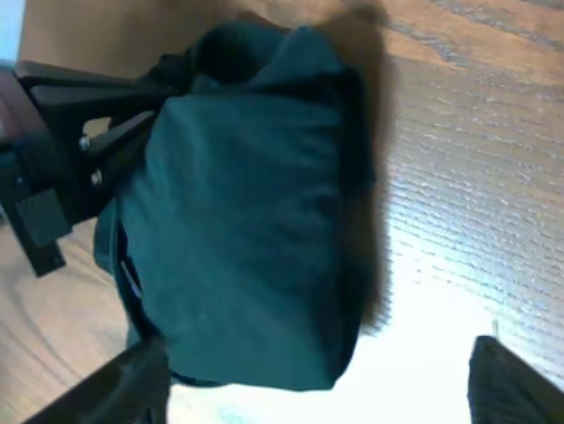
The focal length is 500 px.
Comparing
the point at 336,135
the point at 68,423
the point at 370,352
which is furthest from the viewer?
the point at 370,352

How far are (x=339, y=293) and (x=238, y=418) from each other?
118mm

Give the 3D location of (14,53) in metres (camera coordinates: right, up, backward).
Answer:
(-0.099, 0.059, -0.190)

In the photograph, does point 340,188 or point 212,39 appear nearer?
point 340,188

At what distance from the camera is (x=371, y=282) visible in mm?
247

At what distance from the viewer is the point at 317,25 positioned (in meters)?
0.247

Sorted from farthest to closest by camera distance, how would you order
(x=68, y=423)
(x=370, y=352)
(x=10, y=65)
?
(x=370, y=352), (x=10, y=65), (x=68, y=423)

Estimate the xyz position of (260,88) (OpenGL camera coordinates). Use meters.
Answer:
(-0.009, 0.055, -0.222)

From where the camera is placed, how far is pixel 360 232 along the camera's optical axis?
9.74 inches

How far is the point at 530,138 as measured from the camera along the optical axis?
0.205m

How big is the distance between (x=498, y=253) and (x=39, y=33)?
1.058 feet

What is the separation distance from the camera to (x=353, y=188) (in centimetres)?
24.3

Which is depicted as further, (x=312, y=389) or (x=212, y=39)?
(x=212, y=39)

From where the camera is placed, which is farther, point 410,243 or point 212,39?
point 212,39

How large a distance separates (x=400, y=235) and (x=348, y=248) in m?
0.028

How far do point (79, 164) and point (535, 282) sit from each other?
0.683ft

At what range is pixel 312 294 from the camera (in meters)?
0.219

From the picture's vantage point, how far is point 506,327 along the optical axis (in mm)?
218

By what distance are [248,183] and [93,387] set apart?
0.151m

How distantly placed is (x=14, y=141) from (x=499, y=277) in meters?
0.207

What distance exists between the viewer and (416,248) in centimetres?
23.4

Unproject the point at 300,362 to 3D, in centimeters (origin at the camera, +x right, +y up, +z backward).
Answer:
(0.9, -6.6, -22.1)

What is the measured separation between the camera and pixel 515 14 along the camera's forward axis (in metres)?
0.202
